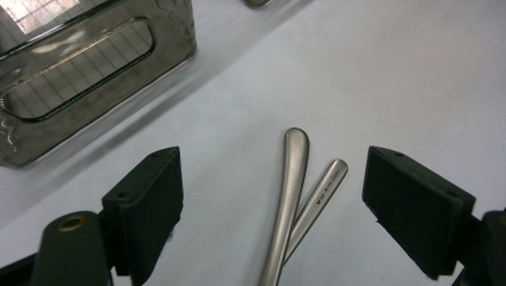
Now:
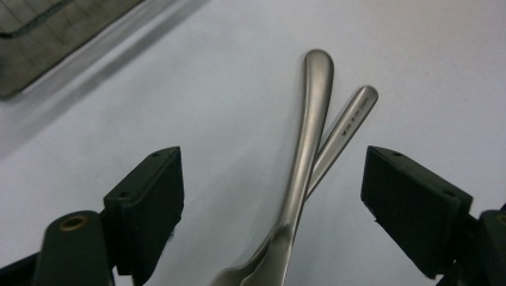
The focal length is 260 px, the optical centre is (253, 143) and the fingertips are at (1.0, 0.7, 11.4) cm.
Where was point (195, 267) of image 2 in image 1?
out of view
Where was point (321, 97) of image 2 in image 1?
[298, 169]
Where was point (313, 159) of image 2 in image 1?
[291, 224]
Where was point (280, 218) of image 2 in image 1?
[262, 276]
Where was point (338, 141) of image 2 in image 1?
[313, 209]
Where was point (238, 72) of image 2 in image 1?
[227, 145]
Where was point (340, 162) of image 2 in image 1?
[316, 228]
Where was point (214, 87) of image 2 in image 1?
[205, 158]
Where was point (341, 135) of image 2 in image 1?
[316, 203]
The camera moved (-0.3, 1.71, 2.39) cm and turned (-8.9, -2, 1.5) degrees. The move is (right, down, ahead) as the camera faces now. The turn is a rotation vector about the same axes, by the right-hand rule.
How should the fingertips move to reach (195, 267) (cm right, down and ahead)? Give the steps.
Match in image 1: out of view, so can't triangulate
Depth ≈ 13.9 cm
Right of the camera = (x - centre x) · depth / focal length = (195 - 253) · 13.9 / 260 = -3.1 cm
Down from the camera = (y - centre y) · depth / focal length = (267 - 143) · 13.9 / 260 = 6.6 cm
Offset = (right, down, depth) - fingertips = (-3.1, 6.6, 13.9) - (1.0, 0.7, 11.4) = (-4.1, 5.9, 2.5) cm
Between the fingers? no
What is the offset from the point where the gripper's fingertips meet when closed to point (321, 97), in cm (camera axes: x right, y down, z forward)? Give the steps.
Match in image 1: (298, 169)
Lens distortion: small
Without the rotation = (298, 169) rotated by (8.9, 2, -1.5) degrees = (307, 127)
Shift in y = 127 - 97 = 30 px
Pixels from centre = 127 - 143 = -16 px
Depth = (focal length · move down - pixels from centre · move ahead) / shift = (260 · 1.71 - (-16) · 2.39) / 30 = (444.6 - (-38.24)) / 30 = 482.84 / 30 = 16.1 cm
Right of the camera = (x - centre x) · depth / focal length = (321 - 253) · 16.1 / 260 = 4.2 cm
Down from the camera = (y - centre y) · depth / focal length = (97 - 143) · 16.1 / 260 = -2.8 cm
Offset = (right, down, depth) - fingertips = (4.2, -2.8, 16.1) - (1.0, 0.7, 11.4) = (3.2, -3.5, 4.7) cm
Between the fingers? no
